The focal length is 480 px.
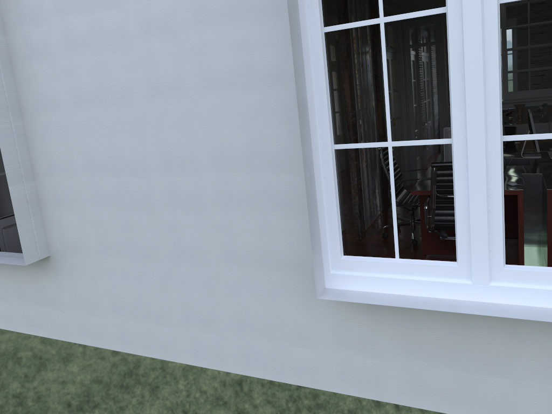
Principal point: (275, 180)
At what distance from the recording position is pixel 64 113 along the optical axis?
10.4ft

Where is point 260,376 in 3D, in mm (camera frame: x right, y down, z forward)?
(-98, 1206, 2932)

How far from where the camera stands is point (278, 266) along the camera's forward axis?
2.70 m

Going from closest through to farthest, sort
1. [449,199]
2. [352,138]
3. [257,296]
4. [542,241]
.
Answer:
[257,296]
[449,199]
[542,241]
[352,138]

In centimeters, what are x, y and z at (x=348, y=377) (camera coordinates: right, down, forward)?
(40, 110, 266)

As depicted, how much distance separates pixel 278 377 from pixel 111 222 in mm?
1475

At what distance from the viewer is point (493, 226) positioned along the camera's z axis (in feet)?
6.72

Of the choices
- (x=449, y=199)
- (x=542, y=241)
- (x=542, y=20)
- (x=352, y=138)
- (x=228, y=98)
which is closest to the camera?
(x=228, y=98)

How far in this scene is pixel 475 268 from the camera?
6.90 ft

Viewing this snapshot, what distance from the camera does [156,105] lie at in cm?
284

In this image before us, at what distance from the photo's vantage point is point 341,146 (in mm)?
2293

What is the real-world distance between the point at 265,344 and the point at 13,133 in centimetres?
224

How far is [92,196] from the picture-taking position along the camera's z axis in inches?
127

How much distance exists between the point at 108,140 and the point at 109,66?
1.54 ft

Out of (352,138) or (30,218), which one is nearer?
(30,218)

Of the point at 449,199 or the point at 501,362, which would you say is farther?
the point at 449,199

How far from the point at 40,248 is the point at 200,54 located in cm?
196

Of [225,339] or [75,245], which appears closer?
[225,339]

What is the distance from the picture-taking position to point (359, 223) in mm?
5228

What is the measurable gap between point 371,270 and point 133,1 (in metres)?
2.00

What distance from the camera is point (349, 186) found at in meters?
8.10

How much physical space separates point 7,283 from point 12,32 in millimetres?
1989

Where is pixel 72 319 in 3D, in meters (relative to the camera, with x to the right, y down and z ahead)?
(-1.54, 1.05, 3.61)
